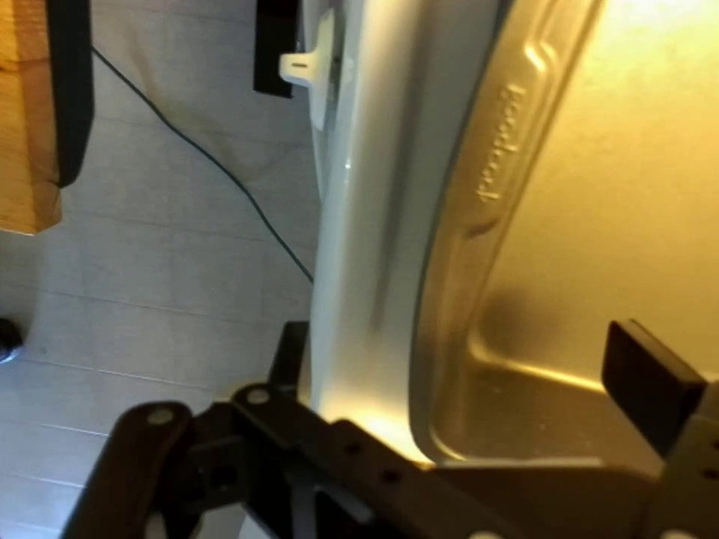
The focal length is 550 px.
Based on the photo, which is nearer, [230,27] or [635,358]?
[635,358]

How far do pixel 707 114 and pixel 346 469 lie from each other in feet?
0.616

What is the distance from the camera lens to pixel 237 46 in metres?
1.064

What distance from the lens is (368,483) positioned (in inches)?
3.26

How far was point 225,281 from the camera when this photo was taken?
128.4 cm

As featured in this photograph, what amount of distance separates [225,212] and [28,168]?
0.899m

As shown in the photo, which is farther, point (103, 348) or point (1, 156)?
point (103, 348)

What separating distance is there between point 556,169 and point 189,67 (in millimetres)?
1040

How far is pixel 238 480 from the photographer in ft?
0.377

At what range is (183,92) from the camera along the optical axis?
111.3cm

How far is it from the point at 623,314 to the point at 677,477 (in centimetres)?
15.4

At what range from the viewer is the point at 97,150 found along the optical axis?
1185 mm

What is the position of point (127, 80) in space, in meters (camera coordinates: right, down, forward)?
(-0.469, -0.383, 1.115)

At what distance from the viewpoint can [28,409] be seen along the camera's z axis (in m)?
1.510

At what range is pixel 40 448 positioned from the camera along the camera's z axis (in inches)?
61.65

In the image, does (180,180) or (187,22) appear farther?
(180,180)

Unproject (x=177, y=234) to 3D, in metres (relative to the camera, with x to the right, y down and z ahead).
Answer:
(-0.412, -0.079, 1.246)
